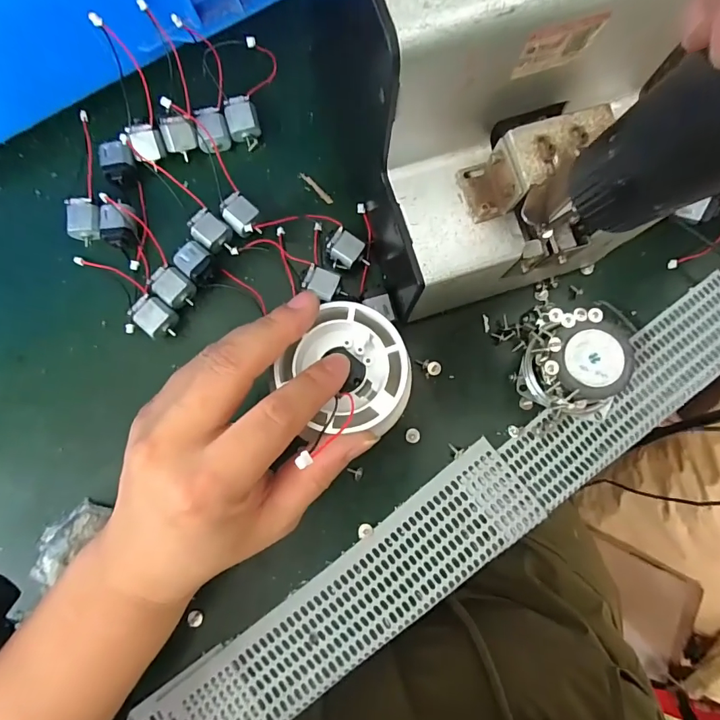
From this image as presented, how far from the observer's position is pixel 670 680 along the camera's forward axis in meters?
0.77

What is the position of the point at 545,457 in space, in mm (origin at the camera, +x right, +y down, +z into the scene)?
(107, 57, 257)

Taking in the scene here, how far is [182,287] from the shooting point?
26.3cm

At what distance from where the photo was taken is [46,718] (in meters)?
0.17

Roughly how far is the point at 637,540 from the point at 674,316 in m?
0.67

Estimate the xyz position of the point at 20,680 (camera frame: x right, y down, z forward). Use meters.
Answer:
(-0.135, 0.128, 0.178)

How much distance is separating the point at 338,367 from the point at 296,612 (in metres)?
0.15

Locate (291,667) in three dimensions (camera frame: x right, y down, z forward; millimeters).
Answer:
(-37, 167, 241)

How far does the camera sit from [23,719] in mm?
172

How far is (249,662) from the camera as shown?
0.791 feet

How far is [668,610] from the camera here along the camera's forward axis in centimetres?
79.1

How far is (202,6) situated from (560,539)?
463 millimetres

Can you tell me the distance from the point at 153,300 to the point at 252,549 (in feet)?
0.52

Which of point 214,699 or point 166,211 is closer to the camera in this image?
point 214,699

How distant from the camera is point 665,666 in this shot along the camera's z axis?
30.99 inches

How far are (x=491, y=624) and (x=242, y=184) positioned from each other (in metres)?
0.35

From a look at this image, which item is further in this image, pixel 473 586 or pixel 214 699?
pixel 473 586

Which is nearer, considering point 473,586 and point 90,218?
point 90,218

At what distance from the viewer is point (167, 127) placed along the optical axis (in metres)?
0.27

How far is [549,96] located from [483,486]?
0.20 meters

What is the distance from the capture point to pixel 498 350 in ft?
0.88

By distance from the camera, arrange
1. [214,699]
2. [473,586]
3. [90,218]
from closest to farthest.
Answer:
[214,699] < [90,218] < [473,586]

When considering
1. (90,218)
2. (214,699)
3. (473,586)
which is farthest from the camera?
(473,586)
